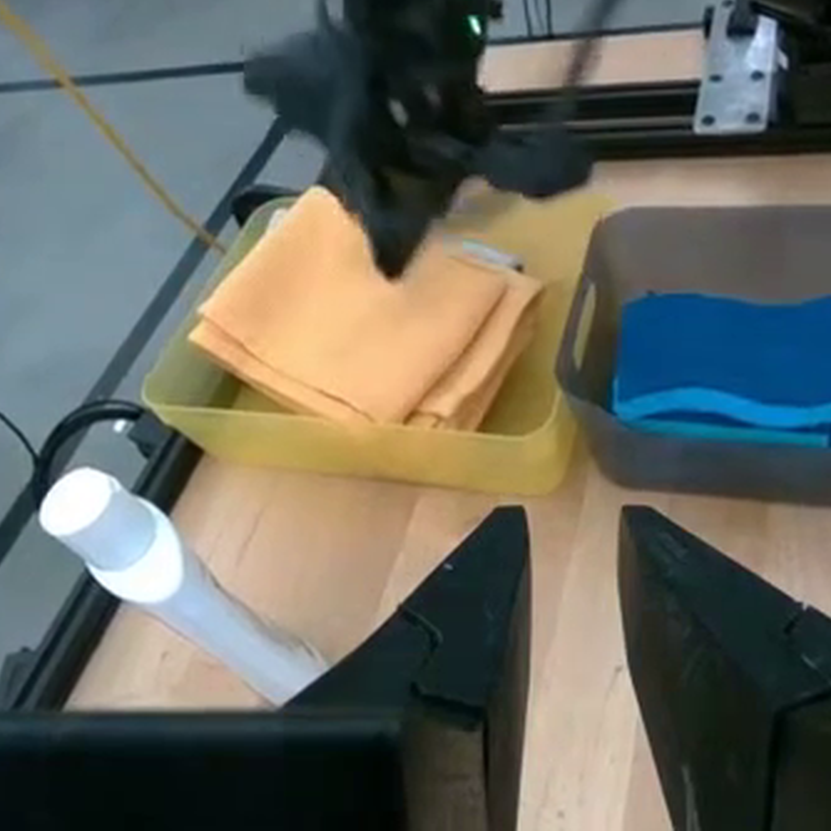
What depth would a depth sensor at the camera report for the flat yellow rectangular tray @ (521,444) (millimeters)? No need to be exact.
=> Estimated at 391 mm.
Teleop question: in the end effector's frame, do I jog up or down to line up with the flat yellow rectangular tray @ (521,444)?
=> You'd move down.
